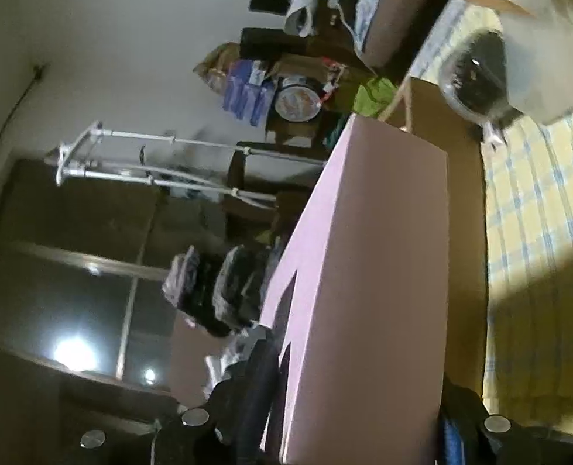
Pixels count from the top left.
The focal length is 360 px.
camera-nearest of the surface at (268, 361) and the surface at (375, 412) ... The surface at (375, 412).
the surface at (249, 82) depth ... 1836 millimeters.
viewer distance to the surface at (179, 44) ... 2038 millimeters.
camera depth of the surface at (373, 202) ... 105 millimeters.
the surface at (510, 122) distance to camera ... 293 millimeters.
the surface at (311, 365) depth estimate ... 84 millimeters.
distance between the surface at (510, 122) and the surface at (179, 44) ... 2260 millimeters.
